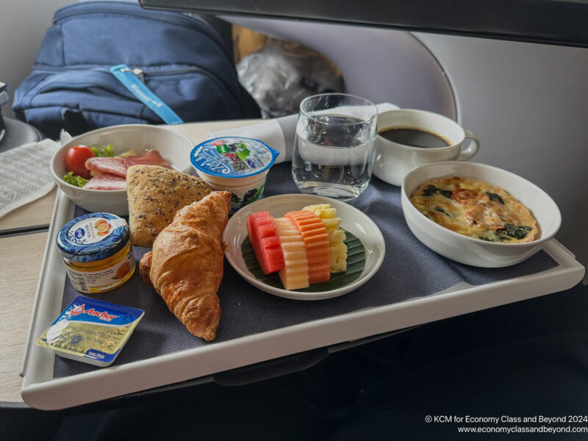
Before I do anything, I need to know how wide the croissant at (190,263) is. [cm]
5.8

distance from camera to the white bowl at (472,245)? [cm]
45.7

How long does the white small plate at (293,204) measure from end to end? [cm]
13.9

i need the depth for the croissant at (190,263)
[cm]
42.2

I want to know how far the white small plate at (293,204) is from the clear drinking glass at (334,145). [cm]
6.5

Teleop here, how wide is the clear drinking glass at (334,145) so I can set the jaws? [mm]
74

